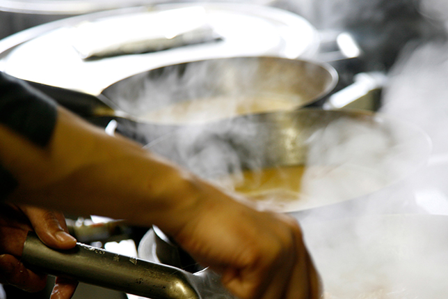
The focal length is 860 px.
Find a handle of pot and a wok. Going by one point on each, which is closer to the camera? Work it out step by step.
Handle of pot: pixel (112, 271), depth ≈ 73.4 cm
Wok: pixel (200, 93), depth ≈ 141.5 cm
Comparison: 73.4 < 141.5
Closer to the camera: handle of pot
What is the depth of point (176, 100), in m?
1.41
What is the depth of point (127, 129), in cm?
109.3
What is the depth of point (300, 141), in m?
1.14
